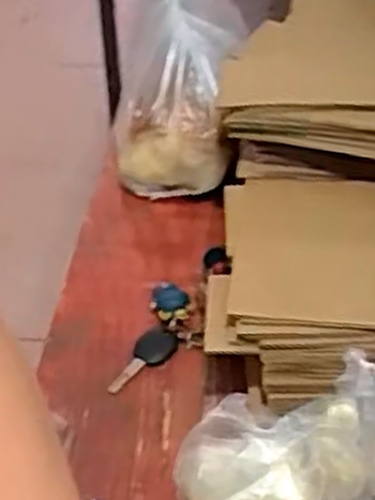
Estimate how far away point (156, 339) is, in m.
0.67
